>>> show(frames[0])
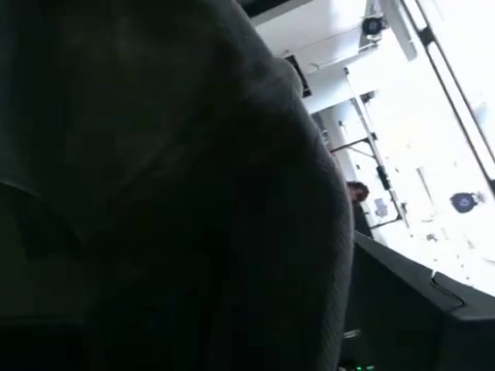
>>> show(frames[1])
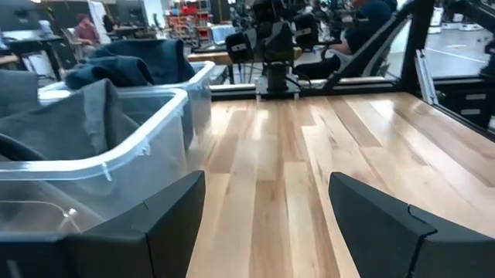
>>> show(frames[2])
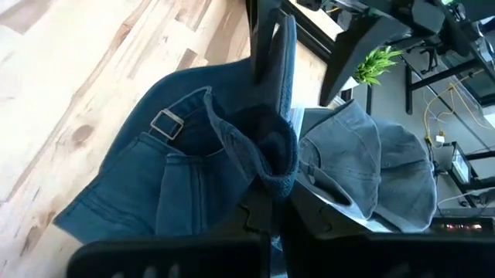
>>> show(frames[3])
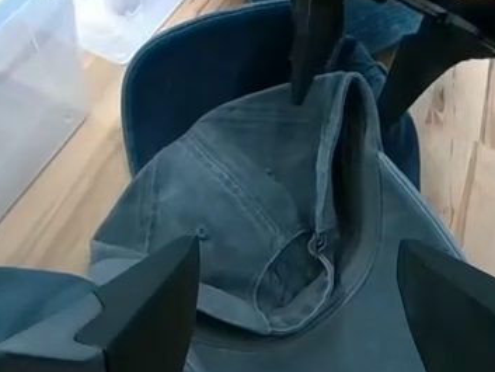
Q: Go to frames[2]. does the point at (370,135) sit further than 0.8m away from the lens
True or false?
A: false
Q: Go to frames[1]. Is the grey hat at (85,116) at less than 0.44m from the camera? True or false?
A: true
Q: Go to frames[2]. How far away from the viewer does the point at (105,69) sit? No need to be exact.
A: about 0.4m
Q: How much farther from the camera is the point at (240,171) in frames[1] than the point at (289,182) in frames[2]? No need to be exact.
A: 0.3m
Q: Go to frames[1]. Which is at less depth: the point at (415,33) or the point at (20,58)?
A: the point at (415,33)
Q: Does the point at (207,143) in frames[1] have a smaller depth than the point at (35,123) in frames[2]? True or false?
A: false
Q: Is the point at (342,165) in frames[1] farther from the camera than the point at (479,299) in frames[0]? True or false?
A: true
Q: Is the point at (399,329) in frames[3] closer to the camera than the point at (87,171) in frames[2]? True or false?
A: true
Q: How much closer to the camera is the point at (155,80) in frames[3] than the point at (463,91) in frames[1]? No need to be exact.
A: 0.4m
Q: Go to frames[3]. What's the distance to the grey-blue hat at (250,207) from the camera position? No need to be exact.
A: about 0.3m
